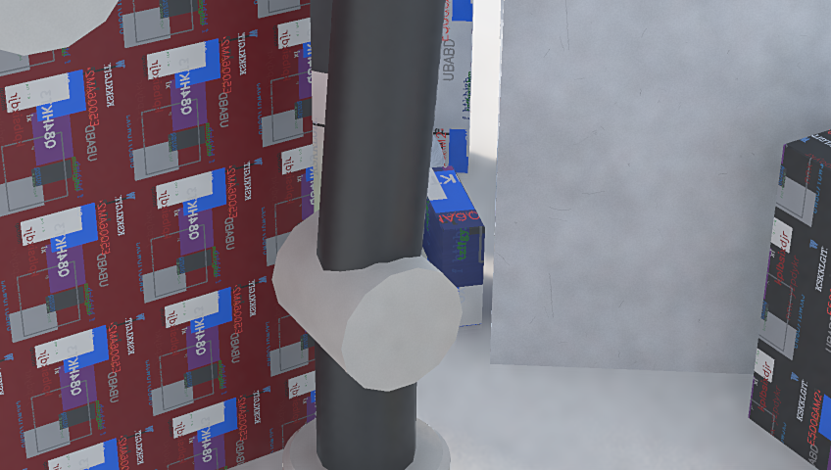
### Could you estimate how far the box at (456,240) is from the camera?
(A) 104cm
(B) 450cm
(C) 217cm
A

### For this image, determine the depth of the surface at (248,284).
(A) 135cm
(B) 305cm
(C) 90cm
(D) 203cm
C

### Between the surface at (754,267) and the surface at (62,57), which is further from where the shot was taken?
(A) the surface at (62,57)
(B) the surface at (754,267)
B

### Checking: how far is the box at (456,240) from the surface at (607,175)?
(A) 11cm
(B) 7cm
A

### how far away is the surface at (635,33) from the camera in this shot
(A) 198cm
(B) 421cm
(C) 93cm
C

